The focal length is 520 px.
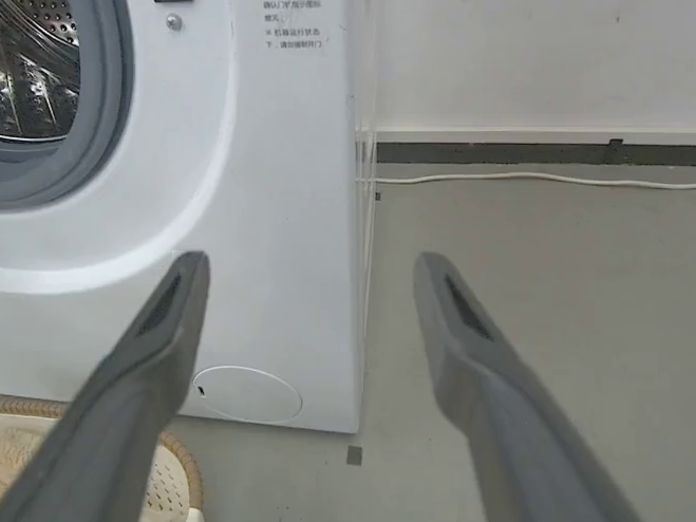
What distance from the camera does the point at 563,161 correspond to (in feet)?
2.976

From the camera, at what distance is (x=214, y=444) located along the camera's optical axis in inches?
22.85

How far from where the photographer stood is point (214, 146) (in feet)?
1.066

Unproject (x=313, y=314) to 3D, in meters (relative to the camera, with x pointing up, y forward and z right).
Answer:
(-0.042, 0.415, -0.029)

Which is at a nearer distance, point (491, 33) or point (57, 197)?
point (57, 197)

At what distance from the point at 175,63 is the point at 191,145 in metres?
0.055

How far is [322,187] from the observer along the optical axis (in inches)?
12.73

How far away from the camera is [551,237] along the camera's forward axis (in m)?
0.803

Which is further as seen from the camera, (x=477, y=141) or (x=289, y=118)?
(x=477, y=141)

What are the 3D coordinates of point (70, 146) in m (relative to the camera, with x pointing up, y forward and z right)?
(0.080, 0.338, -0.194)

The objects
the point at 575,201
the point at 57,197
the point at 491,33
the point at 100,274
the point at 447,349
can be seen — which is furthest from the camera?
the point at 575,201

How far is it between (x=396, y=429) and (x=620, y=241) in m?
0.451

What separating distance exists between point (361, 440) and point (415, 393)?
0.283 ft

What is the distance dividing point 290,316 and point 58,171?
20.8 cm

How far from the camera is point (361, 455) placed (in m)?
0.575

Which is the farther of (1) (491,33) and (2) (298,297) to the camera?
(1) (491,33)

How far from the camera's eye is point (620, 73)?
80.4 cm

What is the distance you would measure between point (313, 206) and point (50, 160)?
0.196 m

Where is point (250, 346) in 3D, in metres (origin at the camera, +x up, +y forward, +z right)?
(-0.075, 0.458, -0.088)

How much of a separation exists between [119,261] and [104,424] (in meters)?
0.377

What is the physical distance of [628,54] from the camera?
0.784 metres

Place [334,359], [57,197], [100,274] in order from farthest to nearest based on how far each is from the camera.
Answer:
[334,359] → [100,274] → [57,197]

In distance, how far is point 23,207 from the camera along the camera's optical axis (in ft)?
1.293
